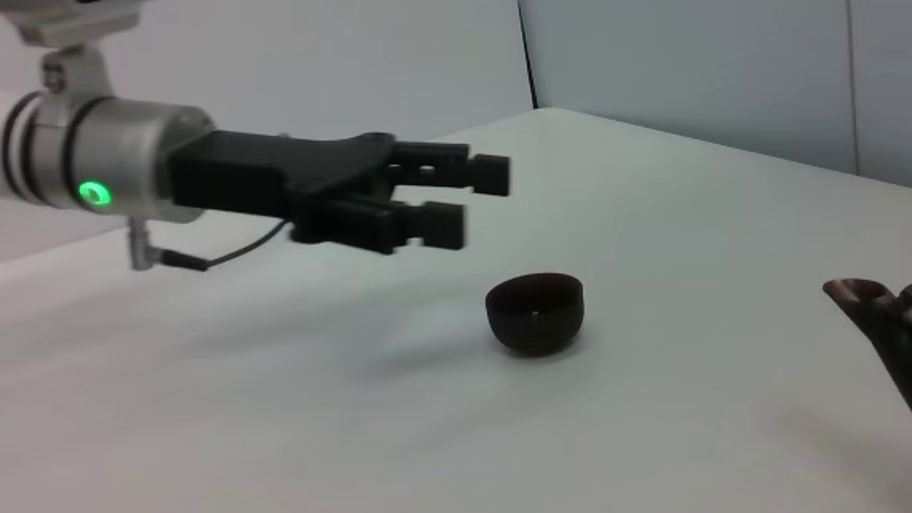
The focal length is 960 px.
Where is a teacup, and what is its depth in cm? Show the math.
Location: (537, 310)
Edge pixels: (487, 315), (583, 315)
Size in the image = 583 - 487 = 96 px
Real size: about 4.9 cm
Distance = focal length * real size / size in the image = 960 * 4.9 / 96 = 49.0 cm
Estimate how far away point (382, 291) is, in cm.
60.5
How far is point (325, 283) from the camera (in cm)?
63.1
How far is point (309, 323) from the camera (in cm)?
57.3
